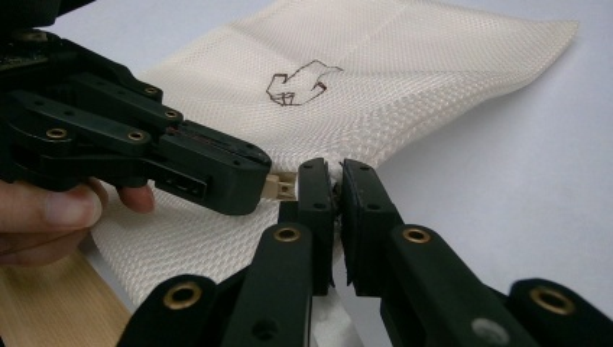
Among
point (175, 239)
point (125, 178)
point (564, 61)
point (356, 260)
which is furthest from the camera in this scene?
point (564, 61)

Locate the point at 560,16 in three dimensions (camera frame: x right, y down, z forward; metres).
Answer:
(0.245, -0.151, 0.301)

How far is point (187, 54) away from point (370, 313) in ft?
0.994

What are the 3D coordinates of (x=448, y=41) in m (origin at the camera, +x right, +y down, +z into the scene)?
(0.133, -0.123, 0.291)

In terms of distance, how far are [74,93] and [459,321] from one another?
0.160 m

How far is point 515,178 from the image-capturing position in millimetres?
195

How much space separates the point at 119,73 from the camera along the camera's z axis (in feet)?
0.482

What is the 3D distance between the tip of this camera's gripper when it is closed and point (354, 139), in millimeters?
45

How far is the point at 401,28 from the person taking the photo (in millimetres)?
314

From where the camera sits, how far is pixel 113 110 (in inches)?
5.32

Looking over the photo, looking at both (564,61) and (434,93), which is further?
(564,61)

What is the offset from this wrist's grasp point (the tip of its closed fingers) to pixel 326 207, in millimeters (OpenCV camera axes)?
(-4, 2, -35)

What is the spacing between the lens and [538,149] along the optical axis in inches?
8.13

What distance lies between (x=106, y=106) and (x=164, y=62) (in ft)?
0.705

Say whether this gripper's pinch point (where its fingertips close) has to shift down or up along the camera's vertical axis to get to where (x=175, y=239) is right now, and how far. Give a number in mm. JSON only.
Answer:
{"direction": "down", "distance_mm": 25}

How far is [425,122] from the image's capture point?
166 millimetres

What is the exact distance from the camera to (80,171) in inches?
3.96

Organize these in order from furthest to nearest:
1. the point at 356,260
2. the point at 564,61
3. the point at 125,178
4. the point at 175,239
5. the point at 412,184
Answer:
the point at 564,61 → the point at 412,184 → the point at 175,239 → the point at 125,178 → the point at 356,260

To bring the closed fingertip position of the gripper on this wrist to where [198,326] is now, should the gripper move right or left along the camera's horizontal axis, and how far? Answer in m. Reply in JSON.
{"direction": "left", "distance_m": 0.026}

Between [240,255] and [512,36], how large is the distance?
30.5 centimetres

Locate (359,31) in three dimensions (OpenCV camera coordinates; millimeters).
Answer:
(54, -145, 319)

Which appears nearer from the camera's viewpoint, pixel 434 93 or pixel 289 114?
pixel 434 93

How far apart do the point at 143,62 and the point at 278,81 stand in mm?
167

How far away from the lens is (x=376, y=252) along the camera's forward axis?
7.7 centimetres

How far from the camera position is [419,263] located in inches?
2.37

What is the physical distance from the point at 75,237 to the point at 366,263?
0.150 metres
